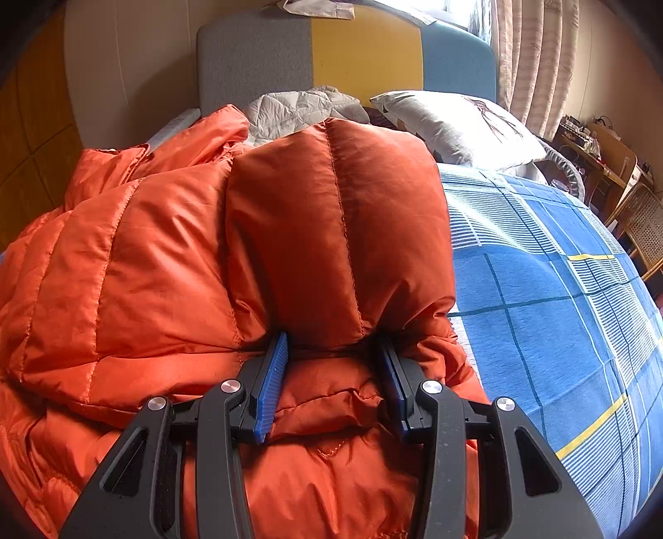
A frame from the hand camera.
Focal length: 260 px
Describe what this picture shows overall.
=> A gripper is at work in a bedroom, with a puffy orange quilted garment filling much of the view. Behind it is a bed with blue checked bedding, a white pillow and a headboard in several colours. A curtain hangs by the window, and there is a cluttered wooden surface off to the right.
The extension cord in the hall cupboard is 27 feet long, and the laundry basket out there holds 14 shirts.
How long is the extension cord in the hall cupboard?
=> The extension cord is 27 feet long.
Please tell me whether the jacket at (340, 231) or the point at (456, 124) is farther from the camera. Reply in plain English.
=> The point at (456, 124) sits farther back.
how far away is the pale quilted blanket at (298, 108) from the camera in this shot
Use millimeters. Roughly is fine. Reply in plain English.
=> Approximately 553 mm.
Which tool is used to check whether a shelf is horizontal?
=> A spirit level
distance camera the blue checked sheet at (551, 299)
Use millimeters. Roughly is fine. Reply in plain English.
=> It's about 158 mm away.
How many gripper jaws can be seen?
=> There are two gripper jaws in view.
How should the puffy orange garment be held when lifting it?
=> Grip a thick fold of the fabric firmly and lift slowly so it doesn't slip or snag.
